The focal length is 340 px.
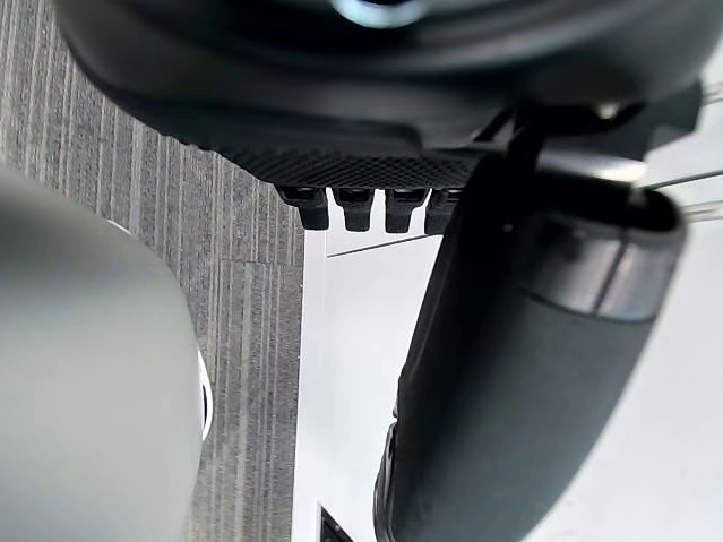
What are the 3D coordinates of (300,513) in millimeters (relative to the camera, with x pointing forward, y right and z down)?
(631, -115, 459)

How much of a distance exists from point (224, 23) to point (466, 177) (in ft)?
0.176

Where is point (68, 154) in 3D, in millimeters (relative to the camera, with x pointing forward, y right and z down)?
(503, -413, -164)

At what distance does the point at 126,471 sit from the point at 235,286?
0.520m

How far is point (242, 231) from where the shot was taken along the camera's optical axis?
62.2 cm

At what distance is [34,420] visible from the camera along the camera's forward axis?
92 mm

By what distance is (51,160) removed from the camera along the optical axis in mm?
492

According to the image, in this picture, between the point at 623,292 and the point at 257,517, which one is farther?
the point at 257,517

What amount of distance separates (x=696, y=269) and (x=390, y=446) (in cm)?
22.6

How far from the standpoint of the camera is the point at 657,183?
20.3 cm

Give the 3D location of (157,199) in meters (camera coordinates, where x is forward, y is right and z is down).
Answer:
(0.556, -0.319, -0.112)

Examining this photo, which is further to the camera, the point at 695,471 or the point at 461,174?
the point at 695,471

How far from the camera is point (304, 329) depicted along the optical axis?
66.4 centimetres

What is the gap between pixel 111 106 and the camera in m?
0.534

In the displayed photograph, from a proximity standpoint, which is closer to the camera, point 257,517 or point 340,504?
point 340,504

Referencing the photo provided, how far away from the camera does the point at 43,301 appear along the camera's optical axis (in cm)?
10.9

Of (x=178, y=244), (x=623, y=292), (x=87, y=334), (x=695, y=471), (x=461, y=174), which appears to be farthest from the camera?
(x=178, y=244)

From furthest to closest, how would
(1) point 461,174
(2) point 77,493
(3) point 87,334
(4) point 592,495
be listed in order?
(4) point 592,495 > (3) point 87,334 > (2) point 77,493 > (1) point 461,174

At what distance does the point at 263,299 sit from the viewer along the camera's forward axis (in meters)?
0.640

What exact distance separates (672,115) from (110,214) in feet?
2.082

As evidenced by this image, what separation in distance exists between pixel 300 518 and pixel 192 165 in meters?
0.664

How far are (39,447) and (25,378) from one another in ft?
0.062

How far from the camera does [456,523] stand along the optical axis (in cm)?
5.4
